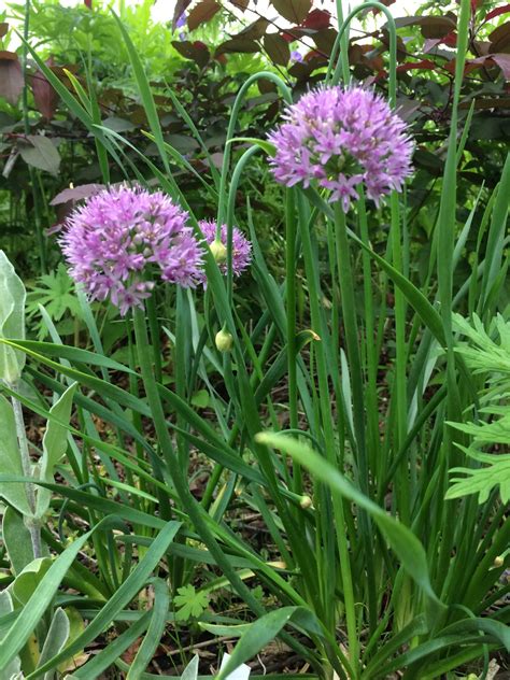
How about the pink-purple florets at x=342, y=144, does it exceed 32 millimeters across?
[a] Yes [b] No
a
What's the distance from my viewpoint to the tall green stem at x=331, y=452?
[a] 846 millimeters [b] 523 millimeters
b
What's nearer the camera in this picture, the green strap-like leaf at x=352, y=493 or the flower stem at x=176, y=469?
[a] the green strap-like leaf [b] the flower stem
a
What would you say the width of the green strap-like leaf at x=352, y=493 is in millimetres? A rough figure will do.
15 millimeters
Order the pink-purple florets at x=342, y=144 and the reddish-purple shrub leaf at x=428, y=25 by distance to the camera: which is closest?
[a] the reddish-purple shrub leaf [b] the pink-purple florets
b
